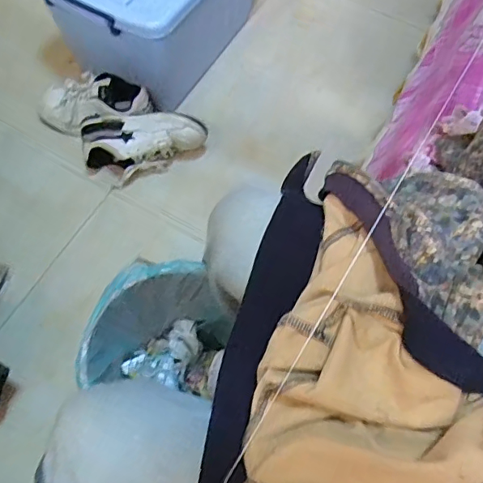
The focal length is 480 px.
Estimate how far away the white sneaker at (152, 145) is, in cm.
106.2
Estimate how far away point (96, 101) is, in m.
1.050
